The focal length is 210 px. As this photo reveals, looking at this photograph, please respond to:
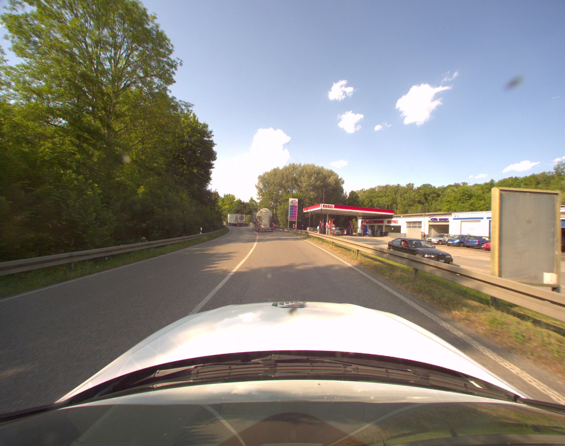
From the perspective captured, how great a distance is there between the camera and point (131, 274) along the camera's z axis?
21.4 feet

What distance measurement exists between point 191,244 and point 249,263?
8.87 m

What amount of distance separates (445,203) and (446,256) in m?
75.0

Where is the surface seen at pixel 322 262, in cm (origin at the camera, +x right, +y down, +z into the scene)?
(137, 153, 805)

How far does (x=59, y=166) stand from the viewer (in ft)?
26.7

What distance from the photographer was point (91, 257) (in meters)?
7.28

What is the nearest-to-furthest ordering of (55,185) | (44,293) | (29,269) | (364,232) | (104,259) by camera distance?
(44,293), (29,269), (55,185), (104,259), (364,232)

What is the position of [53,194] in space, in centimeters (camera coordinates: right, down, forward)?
(-804, -94, 730)

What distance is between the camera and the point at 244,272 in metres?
6.59

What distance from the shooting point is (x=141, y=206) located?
53.7 feet

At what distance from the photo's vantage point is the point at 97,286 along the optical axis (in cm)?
529

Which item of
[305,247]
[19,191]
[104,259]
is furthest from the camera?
[305,247]

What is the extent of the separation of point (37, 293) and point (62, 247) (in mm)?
4155

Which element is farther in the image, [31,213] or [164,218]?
[164,218]

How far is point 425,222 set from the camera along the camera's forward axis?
34.2m

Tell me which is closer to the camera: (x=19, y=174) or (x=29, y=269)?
(x=29, y=269)

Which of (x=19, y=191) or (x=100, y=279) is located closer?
(x=100, y=279)

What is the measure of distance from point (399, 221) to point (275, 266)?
38.9m

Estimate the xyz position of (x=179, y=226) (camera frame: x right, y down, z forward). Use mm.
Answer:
(-7604, 308, 15088)

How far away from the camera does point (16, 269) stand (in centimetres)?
521

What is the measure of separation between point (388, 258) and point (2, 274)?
9.86 m

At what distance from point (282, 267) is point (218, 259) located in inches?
133

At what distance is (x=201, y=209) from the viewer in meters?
29.4
